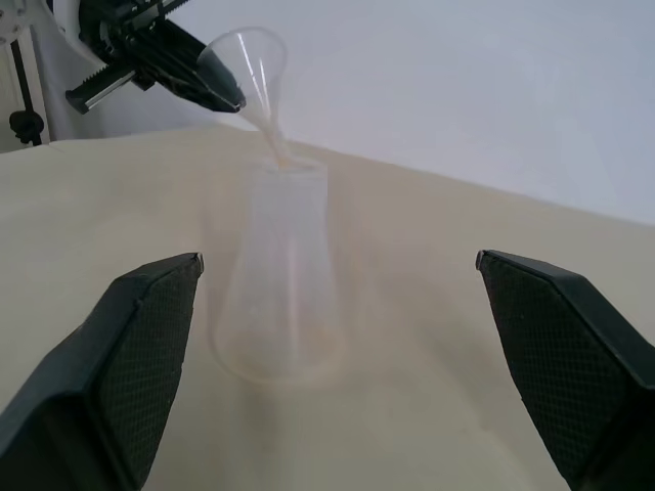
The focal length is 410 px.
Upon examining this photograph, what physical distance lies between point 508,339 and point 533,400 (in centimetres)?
1.4

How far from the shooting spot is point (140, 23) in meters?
0.227

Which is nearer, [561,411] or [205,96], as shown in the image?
[561,411]

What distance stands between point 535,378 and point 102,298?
3.13 inches

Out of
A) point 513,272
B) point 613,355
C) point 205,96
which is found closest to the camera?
point 613,355

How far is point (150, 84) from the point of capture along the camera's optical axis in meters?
0.252

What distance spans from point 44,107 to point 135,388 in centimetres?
113.5

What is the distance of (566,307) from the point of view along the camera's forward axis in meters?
0.068

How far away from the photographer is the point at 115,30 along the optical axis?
0.747ft

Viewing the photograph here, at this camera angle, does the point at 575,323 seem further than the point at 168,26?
No

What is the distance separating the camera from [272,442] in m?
0.197

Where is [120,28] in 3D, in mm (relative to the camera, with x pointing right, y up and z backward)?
(-114, 123, -227)

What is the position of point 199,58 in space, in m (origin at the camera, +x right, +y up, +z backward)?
(-0.068, 0.104, -0.224)

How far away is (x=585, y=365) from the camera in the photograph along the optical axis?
0.207 ft

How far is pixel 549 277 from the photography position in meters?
0.074

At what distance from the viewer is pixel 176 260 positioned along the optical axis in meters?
0.096

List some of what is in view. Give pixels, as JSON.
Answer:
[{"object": "bottle", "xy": [277, 275]}, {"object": "funnel", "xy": [244, 57]}]
